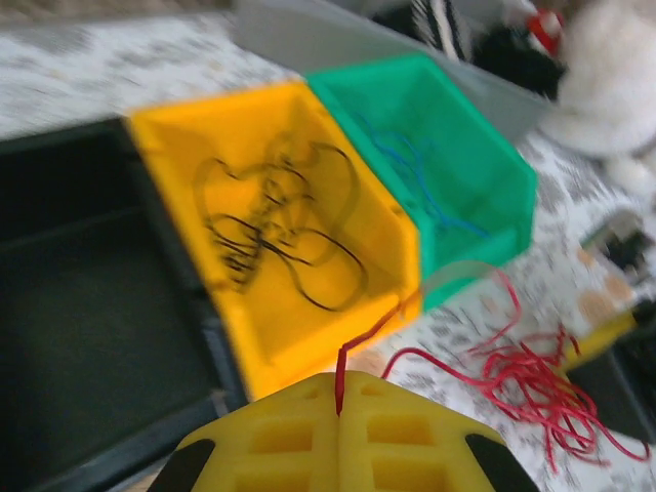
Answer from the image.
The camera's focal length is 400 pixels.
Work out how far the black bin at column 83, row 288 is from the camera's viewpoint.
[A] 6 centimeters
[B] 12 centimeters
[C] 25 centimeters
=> C
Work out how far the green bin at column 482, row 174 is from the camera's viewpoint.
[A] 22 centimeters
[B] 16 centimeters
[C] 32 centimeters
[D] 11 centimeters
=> C
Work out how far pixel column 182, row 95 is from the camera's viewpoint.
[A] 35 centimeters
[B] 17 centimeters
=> A
